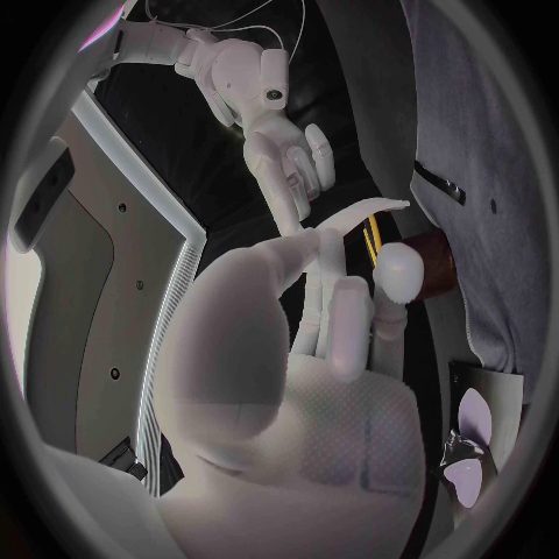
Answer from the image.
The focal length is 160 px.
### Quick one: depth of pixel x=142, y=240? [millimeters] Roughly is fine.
approx. 970 millimetres

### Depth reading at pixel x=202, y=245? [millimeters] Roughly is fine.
approx. 1312 millimetres

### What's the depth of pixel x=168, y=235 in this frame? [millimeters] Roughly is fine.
approx. 1121 millimetres

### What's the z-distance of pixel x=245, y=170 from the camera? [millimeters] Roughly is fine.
approx. 944 millimetres

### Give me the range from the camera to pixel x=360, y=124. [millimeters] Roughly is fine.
approx. 374 millimetres

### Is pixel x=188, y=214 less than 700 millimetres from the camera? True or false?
false

